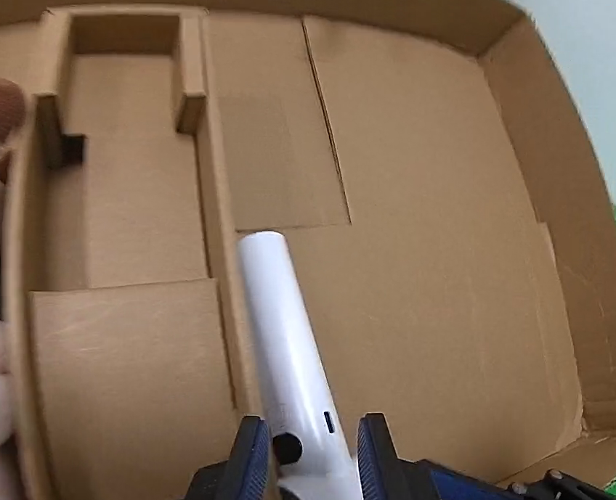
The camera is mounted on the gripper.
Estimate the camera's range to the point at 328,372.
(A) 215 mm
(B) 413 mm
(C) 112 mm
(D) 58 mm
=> (A)
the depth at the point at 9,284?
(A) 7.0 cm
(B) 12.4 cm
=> (B)
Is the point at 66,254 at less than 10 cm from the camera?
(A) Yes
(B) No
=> (B)
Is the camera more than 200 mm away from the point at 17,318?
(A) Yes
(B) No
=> (B)
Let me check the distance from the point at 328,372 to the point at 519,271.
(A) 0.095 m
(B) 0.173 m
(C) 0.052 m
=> (B)
